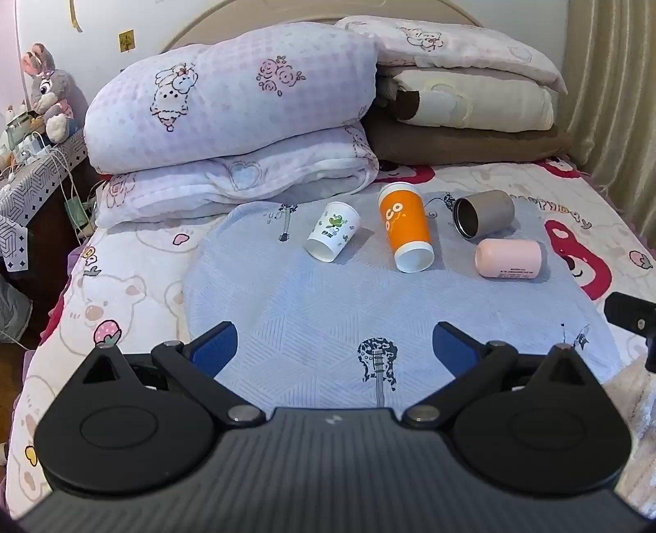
Horizontal centring requires the grey cup seen at (481, 213) to move toward the left.
Relative to the white cup seen at (338, 222), the tall orange cup seen at (399, 200) is, in the camera's directions, 97 mm right, 36 mm up and 2 mm forward.
Left/right direction to push the grey cup seen at (481, 213) to the blue cloth seen at (338, 333): left.
the on-screen vertical direction for getting the grey cup seen at (481, 213) to the blue cloth seen at (338, 333) is down
